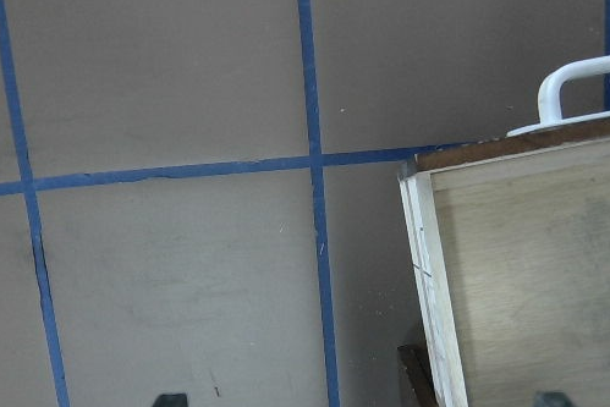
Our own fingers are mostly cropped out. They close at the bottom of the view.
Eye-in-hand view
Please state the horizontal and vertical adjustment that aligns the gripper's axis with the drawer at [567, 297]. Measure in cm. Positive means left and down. -14.2, 2.7
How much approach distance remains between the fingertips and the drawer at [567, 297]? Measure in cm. 20.5
